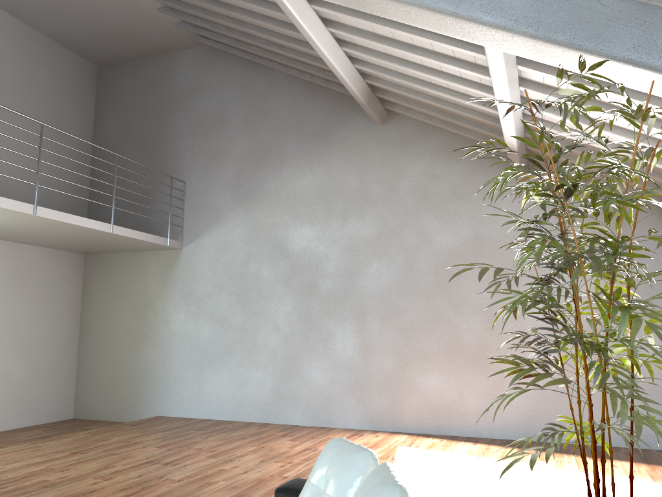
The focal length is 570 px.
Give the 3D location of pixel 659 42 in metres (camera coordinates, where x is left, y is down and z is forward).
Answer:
(-1.53, -0.96, 2.67)

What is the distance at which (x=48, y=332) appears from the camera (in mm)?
8729

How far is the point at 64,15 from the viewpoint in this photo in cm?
834

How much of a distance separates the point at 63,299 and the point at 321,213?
14.4 feet

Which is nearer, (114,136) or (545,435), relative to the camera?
(545,435)

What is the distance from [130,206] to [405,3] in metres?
7.14

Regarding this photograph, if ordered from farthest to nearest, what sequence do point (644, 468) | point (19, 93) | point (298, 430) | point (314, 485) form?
point (19, 93), point (298, 430), point (644, 468), point (314, 485)

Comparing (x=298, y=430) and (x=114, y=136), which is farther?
(x=114, y=136)

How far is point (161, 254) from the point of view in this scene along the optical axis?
29.3 ft

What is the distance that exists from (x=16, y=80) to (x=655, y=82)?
8494mm

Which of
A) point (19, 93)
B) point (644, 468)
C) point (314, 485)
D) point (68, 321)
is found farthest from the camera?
point (68, 321)

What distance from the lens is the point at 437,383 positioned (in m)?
7.20

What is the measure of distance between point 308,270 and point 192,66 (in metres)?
3.94

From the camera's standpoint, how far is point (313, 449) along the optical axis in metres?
6.19

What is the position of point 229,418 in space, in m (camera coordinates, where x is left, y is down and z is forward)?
(1.45, 2.41, 8.15)

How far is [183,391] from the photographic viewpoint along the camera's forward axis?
8.47 metres

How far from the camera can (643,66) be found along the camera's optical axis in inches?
106

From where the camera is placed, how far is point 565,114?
105 inches

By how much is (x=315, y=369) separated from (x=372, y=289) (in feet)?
4.37

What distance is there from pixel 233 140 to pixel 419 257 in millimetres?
3425

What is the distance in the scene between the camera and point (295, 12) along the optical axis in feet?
16.9

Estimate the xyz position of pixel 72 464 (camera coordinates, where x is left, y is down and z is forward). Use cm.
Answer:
(244, 204, 540)
